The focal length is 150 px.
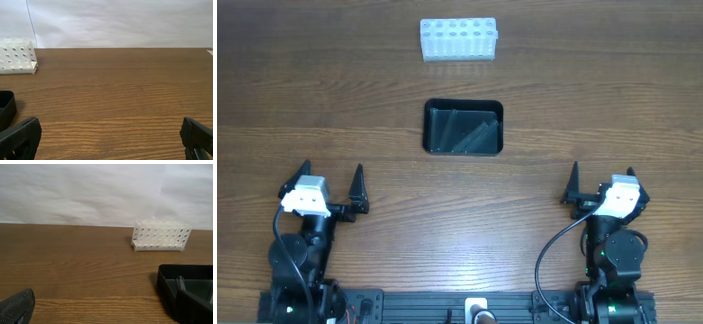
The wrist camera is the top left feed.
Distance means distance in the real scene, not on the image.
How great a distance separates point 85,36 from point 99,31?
0.203 ft

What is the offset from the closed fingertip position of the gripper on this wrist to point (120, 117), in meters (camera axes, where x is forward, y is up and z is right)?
(0.211, -0.051, 0.026)

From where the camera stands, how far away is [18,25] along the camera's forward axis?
540mm

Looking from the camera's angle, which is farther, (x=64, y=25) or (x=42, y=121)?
(x=64, y=25)

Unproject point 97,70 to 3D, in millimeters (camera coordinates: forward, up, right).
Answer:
(464, 29, -30)

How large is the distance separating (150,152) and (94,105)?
0.505 ft

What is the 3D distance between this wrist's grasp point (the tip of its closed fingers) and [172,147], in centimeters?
21.5

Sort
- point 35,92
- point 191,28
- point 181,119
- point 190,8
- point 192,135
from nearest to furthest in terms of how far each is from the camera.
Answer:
1. point 192,135
2. point 181,119
3. point 35,92
4. point 190,8
5. point 191,28

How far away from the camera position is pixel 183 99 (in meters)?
0.361

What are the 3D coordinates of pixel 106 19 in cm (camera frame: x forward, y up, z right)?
(55.2, 23.2, 0.1)

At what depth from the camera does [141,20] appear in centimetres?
56.5

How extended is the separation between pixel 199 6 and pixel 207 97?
1.279 ft

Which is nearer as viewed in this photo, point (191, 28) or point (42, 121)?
point (42, 121)

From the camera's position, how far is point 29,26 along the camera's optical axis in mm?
545

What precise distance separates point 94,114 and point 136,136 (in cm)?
10.1

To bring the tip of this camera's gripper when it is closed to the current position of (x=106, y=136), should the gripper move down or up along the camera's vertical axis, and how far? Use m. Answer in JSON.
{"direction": "down", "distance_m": 0.076}

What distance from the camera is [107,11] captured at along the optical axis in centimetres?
53.7

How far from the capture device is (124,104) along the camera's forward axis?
34.2cm

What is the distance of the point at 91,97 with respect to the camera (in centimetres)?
35.9

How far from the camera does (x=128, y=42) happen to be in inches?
24.21

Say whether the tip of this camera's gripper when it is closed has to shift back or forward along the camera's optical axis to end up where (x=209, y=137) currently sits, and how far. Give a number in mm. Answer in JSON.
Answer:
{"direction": "back", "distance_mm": 29}

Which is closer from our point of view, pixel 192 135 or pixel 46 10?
pixel 192 135

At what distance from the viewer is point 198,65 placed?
511mm

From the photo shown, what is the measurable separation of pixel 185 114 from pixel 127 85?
0.158 metres

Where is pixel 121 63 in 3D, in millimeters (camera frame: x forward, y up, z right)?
(511, 59, 53)

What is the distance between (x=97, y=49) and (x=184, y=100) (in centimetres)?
38.8

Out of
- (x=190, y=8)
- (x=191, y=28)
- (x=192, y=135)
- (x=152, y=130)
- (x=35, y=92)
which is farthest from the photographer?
(x=191, y=28)
